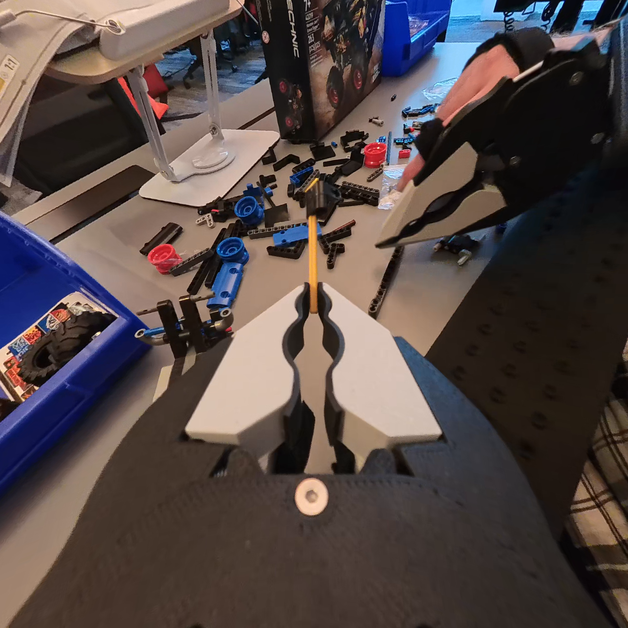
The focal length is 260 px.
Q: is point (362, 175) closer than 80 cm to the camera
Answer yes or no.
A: Yes
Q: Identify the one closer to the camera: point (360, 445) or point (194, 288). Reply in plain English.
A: Point (360, 445) sits closer.
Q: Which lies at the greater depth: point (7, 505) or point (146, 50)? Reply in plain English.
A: I think point (146, 50).
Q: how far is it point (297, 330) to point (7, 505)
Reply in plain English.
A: I get 27.6 cm.
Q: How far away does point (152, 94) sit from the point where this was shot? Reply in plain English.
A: About 307.3 cm.
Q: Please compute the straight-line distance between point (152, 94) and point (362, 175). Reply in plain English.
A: It comes to 409.3 cm.
